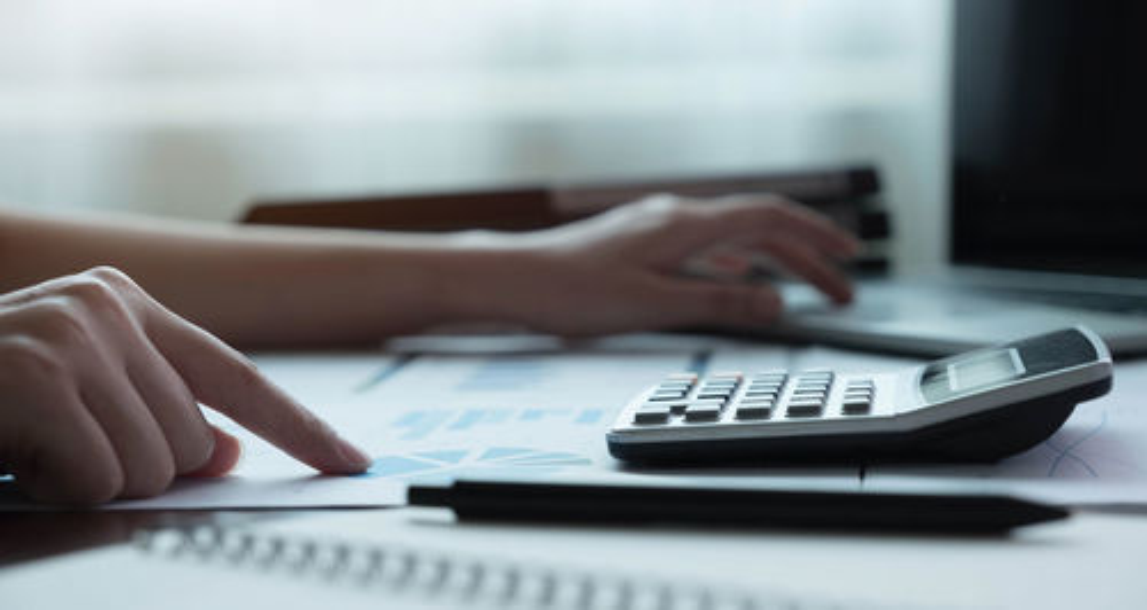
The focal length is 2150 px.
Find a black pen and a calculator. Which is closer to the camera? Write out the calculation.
Black pen: at (730, 507), depth ≈ 46.0 cm
Calculator: at (872, 409), depth ≈ 52.2 cm
Compare the depths: 46.0 < 52.2
Closer to the camera: black pen
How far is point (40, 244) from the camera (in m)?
0.734
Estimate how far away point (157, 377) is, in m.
0.498
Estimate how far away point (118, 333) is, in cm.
49.5
